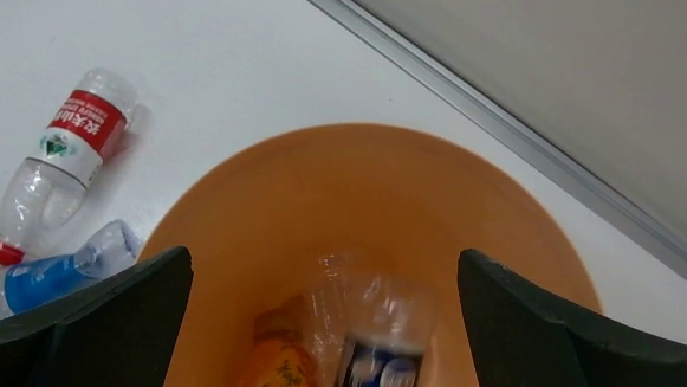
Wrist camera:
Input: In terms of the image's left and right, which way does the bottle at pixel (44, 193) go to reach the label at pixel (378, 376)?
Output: right
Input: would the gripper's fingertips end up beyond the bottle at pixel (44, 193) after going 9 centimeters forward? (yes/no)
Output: no
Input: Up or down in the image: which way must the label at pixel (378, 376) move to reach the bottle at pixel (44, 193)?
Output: up
